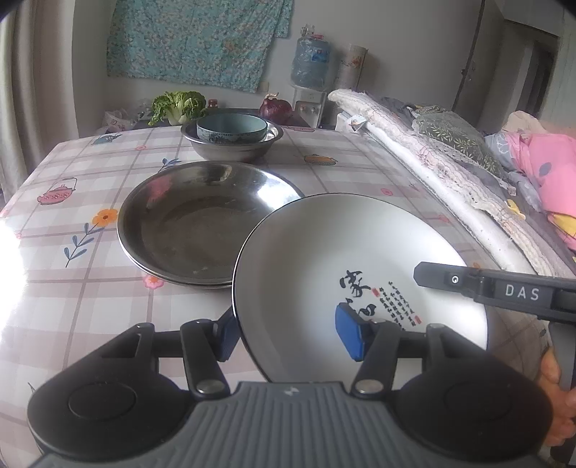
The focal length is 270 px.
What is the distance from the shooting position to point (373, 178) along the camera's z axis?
1.451 ft

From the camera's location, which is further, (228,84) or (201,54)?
(228,84)

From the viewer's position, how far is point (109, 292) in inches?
7.75

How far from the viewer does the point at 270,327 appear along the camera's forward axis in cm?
14.0

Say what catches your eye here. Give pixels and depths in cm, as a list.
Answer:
- steel bowl [232,149]: 35.5 cm
- stacked steel pans [202,219]: 28.5 cm
- floral tablecloth [64,202]: 27.2 cm
- red onion [276,108]: 66.3 cm

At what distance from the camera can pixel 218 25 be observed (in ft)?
4.566

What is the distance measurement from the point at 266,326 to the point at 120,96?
2.244 m

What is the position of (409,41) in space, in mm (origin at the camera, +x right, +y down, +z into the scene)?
(1020, -1748, 1625)

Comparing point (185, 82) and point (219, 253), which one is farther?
point (185, 82)

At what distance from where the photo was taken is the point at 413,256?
199 mm

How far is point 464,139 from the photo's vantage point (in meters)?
0.534

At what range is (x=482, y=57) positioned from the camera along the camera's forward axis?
1582 mm

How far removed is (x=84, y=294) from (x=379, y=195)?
40.6 cm

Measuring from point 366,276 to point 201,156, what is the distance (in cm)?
32.4

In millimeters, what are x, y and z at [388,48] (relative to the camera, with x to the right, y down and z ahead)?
(811, -1641, 1672)

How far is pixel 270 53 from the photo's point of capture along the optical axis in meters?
1.653

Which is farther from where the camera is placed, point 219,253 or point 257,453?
point 219,253

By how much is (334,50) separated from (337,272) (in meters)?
2.146
